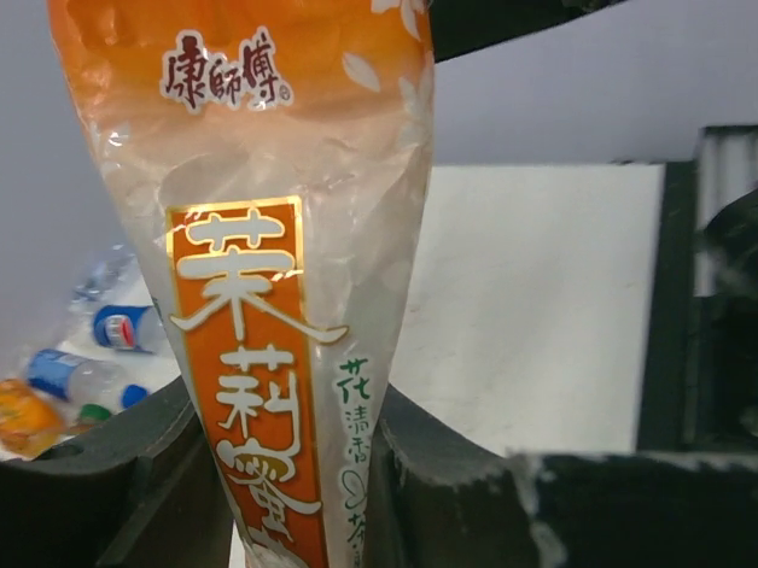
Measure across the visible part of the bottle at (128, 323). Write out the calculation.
Real span ≈ 5.4 cm
Edges: (127, 350), (129, 307)
Apparent span = √((129 − 127)² + (350 − 307)²) = 43 px
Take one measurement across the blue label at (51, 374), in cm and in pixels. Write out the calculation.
Real span ≈ 4.9 cm
Edges: (45, 391), (61, 352)
Apparent span = √((61 − 45)² + (391 − 352)²) = 42 px
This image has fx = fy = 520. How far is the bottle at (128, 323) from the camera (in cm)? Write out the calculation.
Distance = focal length × real span / apparent span = 520 × 5.4 / 43 = 65.3 cm
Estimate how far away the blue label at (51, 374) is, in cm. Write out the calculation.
Distance = focal length × real span / apparent span = 520 × 4.9 / 42 = 60.7 cm
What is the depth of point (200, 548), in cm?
9.2
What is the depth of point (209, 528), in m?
0.099
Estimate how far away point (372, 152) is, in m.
0.078
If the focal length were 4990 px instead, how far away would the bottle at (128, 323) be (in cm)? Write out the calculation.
Distance = focal length × real span / apparent span = 4990 × 5.4 / 43 = 626.7 cm
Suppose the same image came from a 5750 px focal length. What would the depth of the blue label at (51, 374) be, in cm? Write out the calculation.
Distance = focal length × real span / apparent span = 5750 × 4.9 / 42 = 670.8 cm
